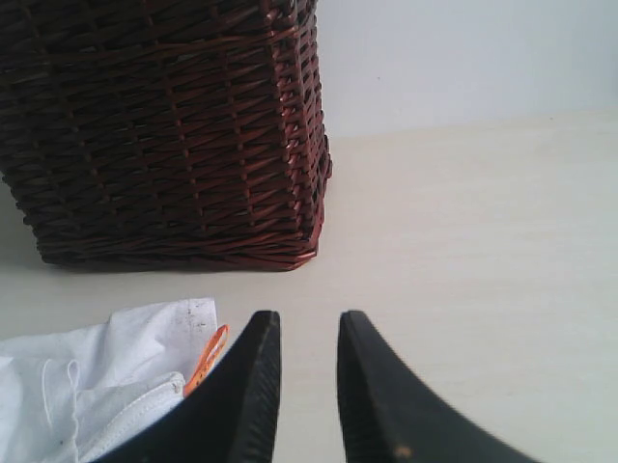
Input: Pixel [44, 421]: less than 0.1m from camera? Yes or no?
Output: no
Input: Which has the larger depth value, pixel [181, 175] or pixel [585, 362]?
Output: pixel [181, 175]
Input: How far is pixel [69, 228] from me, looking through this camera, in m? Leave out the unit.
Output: 0.429
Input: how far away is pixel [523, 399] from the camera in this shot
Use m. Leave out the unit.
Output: 0.288
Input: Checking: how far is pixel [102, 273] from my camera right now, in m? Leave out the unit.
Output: 0.447
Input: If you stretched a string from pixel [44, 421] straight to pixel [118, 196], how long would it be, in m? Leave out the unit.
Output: 0.176
